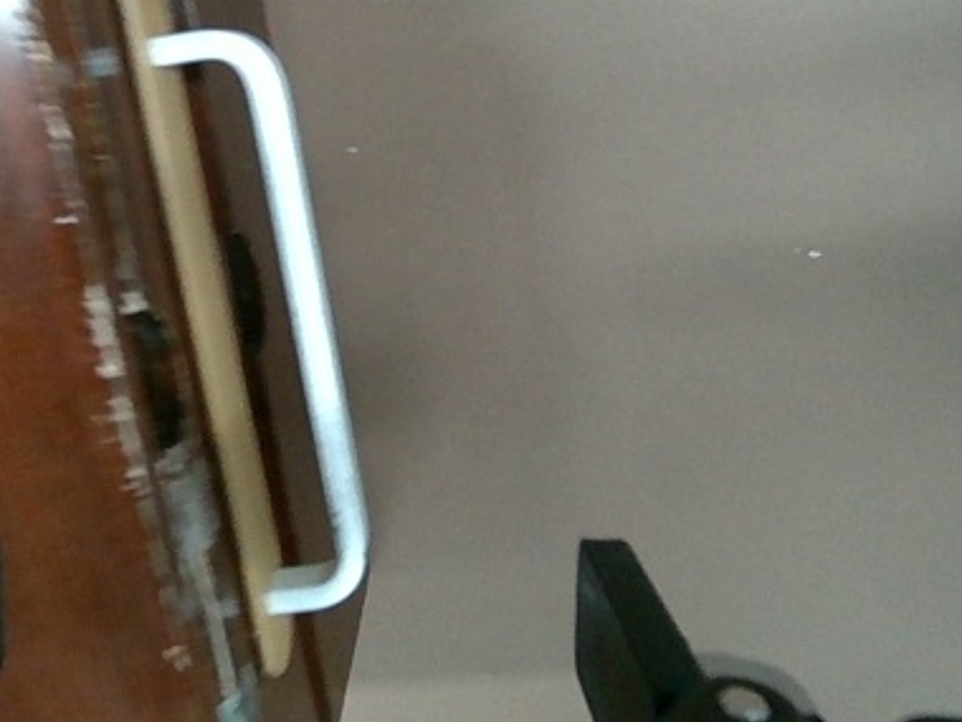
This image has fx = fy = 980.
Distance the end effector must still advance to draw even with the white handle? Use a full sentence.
The white handle lies ahead of the gripper tips, along the gripper axis, by 10.6 cm.
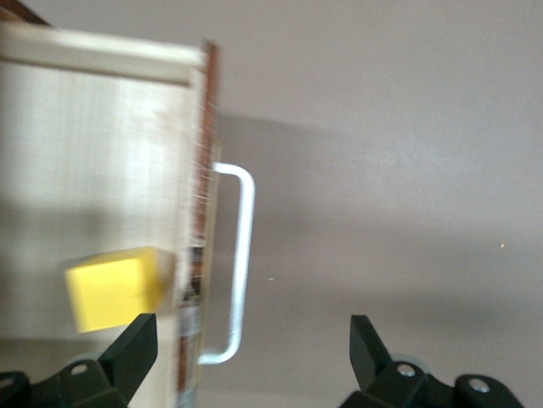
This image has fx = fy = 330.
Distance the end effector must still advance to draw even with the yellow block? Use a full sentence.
The yellow block lies ahead of the gripper tips, along the gripper axis, by 7.4 cm.
